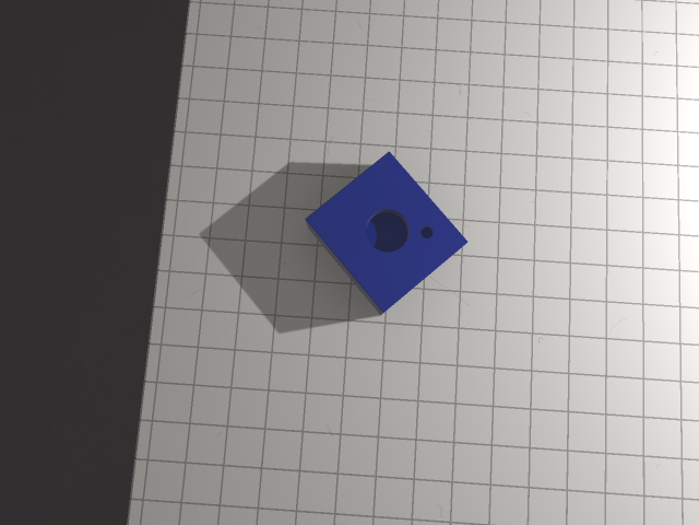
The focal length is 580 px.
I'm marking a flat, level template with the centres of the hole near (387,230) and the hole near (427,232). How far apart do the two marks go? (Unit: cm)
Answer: 2.8
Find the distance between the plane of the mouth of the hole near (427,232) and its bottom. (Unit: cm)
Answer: 0.4
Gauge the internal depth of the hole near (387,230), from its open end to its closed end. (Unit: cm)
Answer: 1.0
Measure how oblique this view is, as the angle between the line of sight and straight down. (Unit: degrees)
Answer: 8
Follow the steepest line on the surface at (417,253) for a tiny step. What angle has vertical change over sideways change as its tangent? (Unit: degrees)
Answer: 0
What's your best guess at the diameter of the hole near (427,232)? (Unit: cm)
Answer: 0.9
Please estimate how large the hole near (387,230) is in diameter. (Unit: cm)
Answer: 3.1
